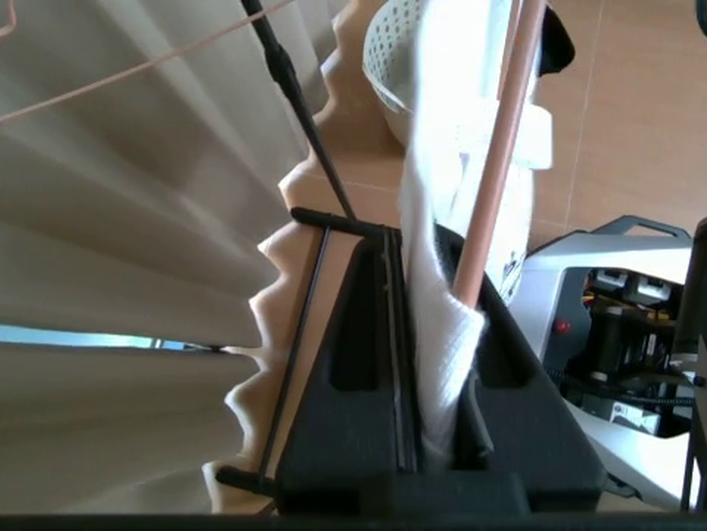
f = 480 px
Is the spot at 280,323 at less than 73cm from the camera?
No
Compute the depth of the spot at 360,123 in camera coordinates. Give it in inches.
Looks like 56.1in.
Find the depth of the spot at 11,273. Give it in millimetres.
It's about 545mm away.
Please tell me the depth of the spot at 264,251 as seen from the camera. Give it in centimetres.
I'd say 140.5cm.
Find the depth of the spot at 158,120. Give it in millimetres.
736mm.
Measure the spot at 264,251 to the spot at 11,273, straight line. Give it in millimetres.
Around 870mm.
